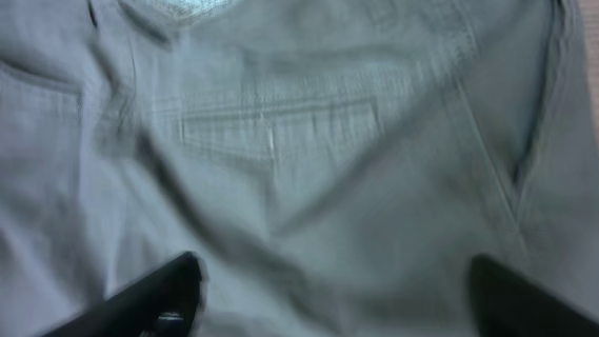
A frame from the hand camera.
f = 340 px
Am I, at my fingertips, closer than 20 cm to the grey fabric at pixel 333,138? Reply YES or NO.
YES
